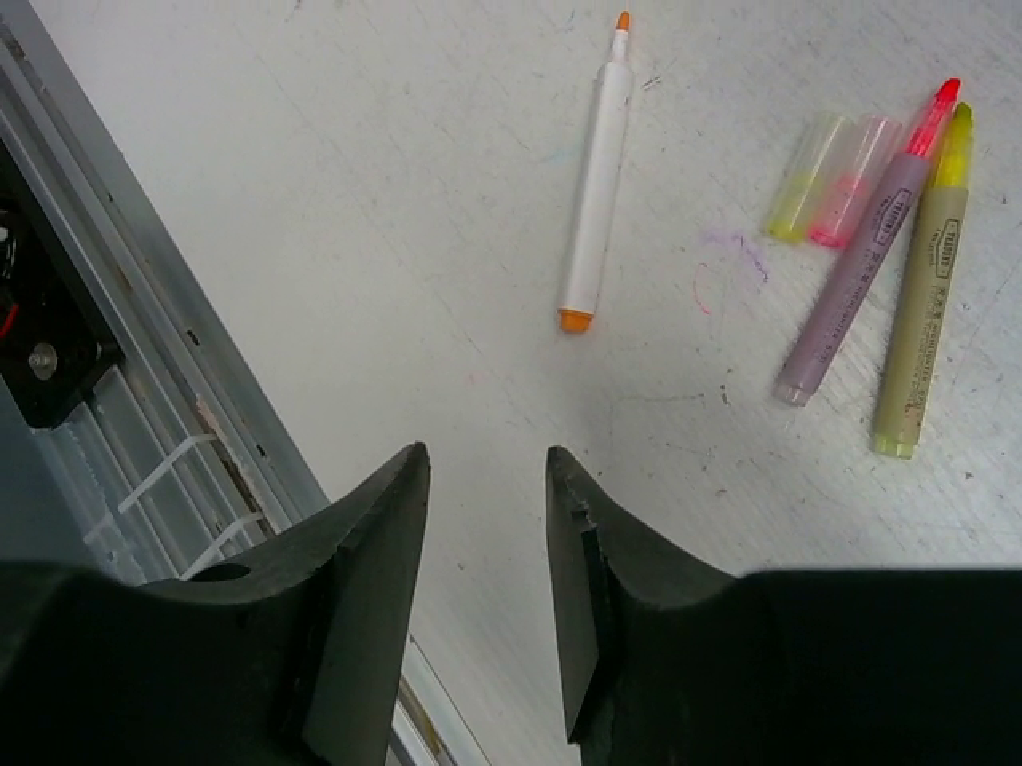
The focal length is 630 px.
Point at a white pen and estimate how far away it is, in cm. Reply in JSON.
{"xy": [601, 168], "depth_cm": 22.2}
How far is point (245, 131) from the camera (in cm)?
28.4
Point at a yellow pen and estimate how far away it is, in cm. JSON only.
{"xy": [942, 208], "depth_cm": 17.9}
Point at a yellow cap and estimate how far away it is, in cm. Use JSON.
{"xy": [955, 147], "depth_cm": 18.1}
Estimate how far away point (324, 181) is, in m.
0.268
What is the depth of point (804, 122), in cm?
20.2
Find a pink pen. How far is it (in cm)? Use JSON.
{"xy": [906, 174], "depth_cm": 18.2}
